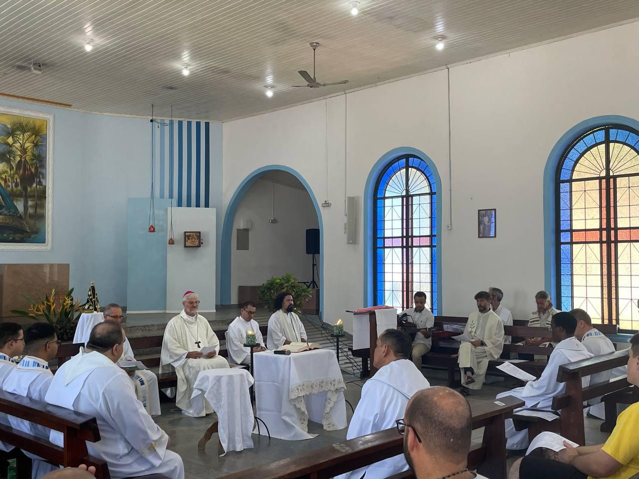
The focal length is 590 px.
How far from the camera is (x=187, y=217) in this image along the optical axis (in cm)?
1199

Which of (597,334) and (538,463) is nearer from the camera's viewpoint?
(538,463)

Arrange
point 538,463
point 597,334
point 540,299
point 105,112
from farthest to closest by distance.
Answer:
point 105,112, point 540,299, point 597,334, point 538,463

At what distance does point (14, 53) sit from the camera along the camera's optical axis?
345 inches

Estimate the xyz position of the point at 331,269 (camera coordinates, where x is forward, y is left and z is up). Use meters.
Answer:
(11.01, -0.23, -0.56)

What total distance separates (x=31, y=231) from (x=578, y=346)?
9.74 meters

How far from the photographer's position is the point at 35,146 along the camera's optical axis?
1101 centimetres

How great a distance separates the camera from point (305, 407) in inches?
221

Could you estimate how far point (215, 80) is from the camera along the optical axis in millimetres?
10164

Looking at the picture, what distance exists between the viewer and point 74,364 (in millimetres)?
3346

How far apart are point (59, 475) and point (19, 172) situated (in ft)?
34.8

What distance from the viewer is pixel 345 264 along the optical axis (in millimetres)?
10773

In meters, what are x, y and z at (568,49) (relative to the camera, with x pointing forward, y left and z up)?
(8.16, -3.46, 2.64)

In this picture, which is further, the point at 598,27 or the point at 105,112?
the point at 105,112

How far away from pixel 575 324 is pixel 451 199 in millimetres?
4634

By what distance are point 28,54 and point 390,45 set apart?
5.41 m

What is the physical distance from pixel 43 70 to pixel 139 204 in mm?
3238

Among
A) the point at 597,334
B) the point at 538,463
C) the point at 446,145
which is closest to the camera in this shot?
the point at 538,463

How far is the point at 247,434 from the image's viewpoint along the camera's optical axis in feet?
17.2

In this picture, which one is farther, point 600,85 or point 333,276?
point 333,276

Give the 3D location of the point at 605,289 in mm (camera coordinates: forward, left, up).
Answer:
(7996, -3905, -684)

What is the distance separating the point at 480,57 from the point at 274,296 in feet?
16.3

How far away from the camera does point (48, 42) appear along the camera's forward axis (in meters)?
8.35
